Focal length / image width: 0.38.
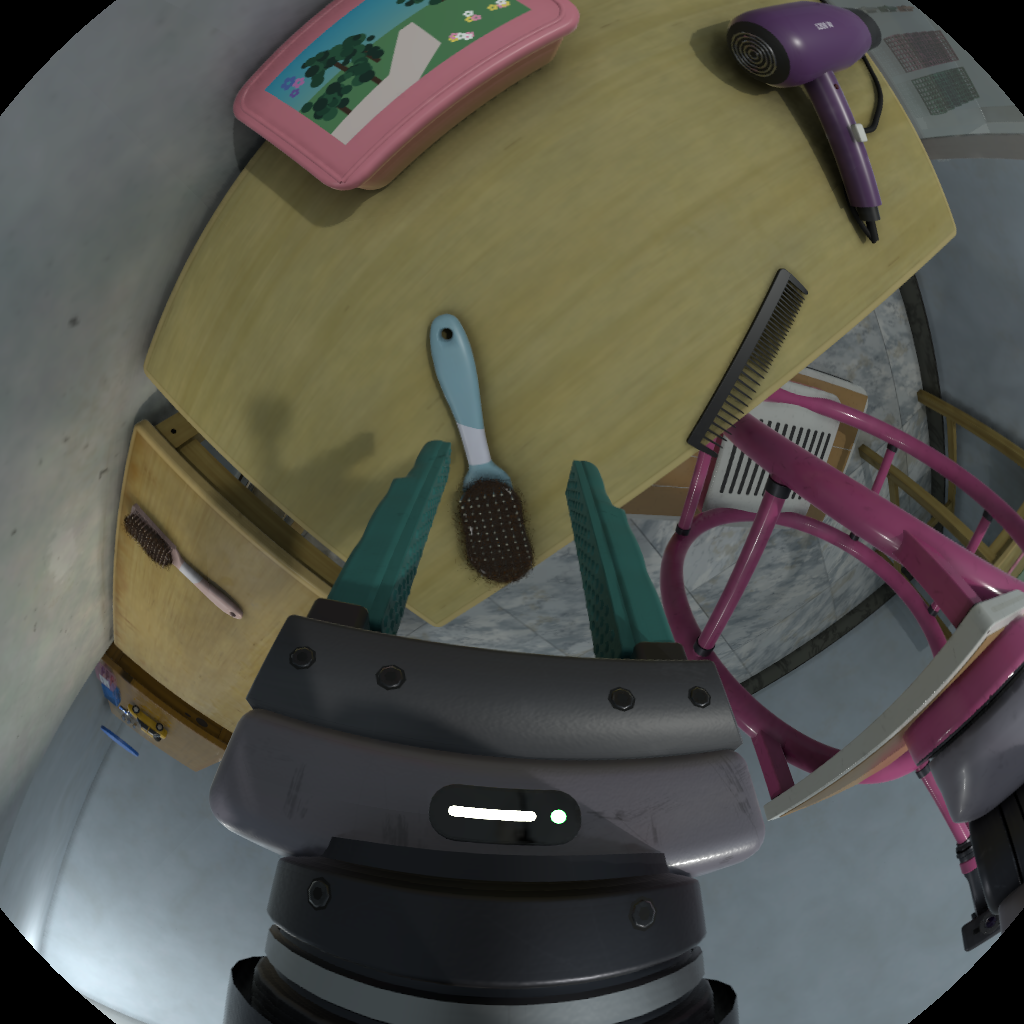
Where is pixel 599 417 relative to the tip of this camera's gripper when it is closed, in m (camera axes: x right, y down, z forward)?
(0.069, -0.054, 0.125)

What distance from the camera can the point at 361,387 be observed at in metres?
0.280

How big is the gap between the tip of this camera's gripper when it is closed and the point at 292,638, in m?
0.123

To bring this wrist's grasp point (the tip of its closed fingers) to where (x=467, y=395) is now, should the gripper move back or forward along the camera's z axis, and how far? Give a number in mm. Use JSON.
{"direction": "forward", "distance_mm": 104}

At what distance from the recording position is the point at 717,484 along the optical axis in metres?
0.877

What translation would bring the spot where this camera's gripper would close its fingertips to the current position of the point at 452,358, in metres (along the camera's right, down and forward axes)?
(-0.041, -0.088, 0.089)

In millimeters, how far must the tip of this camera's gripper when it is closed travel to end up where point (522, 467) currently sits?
151

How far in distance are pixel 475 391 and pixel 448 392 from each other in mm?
20

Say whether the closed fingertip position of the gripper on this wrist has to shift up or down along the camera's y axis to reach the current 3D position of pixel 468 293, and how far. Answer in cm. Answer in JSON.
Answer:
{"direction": "up", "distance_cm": 13.5}

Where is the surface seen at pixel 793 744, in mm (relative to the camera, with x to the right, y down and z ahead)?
(390, 322, 373)

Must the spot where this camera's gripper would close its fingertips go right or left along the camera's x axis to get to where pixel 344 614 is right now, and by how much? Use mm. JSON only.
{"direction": "left", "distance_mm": 33}

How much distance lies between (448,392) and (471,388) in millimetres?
17

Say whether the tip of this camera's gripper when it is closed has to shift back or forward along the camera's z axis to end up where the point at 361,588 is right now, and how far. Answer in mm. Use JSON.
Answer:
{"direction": "back", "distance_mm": 85}

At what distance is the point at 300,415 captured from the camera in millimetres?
291

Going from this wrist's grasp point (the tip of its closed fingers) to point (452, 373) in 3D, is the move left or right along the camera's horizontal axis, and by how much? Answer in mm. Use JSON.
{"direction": "left", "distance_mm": 41}

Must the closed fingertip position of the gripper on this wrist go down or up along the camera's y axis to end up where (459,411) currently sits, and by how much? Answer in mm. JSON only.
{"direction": "up", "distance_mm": 55}

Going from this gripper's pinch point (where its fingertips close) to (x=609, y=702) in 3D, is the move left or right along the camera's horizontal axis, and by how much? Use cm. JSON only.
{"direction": "right", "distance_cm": 1.6}

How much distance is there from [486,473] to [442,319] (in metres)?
0.124

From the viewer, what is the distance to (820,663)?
1.544 metres

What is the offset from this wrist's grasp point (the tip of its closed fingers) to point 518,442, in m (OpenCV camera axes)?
(0.006, -0.036, 0.138)
